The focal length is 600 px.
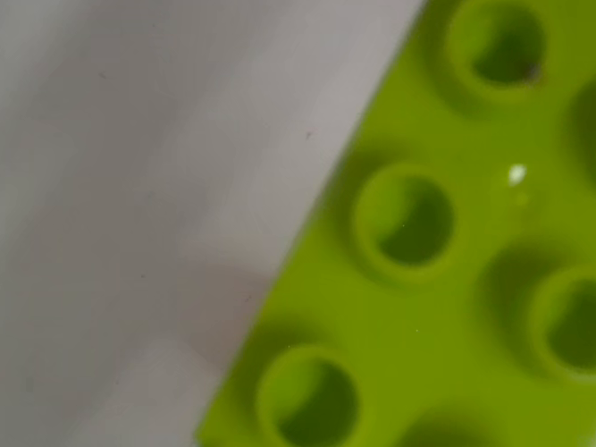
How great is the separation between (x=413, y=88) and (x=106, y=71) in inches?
5.06

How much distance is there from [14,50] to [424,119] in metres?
0.15

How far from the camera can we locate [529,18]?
0.07 m

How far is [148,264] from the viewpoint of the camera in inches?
6.61

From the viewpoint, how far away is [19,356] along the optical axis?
6.35 inches

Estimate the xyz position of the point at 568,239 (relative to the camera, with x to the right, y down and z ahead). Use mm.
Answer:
(31, 2, 70)

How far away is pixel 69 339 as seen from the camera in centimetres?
16.3

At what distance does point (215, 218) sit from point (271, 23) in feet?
0.18

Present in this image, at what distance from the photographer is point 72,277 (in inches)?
6.55

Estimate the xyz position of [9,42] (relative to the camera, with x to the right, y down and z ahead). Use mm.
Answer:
(-83, -47, 181)

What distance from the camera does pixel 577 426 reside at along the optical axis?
6.5cm

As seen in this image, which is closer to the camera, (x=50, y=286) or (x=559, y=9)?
(x=559, y=9)

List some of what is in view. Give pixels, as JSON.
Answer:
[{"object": "half-built spoon", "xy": [503, 223]}]

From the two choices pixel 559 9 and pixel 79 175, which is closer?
pixel 559 9

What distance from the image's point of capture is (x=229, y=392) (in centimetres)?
6.4

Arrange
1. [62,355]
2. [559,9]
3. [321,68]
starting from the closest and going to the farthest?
[559,9] < [62,355] < [321,68]

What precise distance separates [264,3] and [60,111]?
2.57 inches

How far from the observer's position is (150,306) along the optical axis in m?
0.17
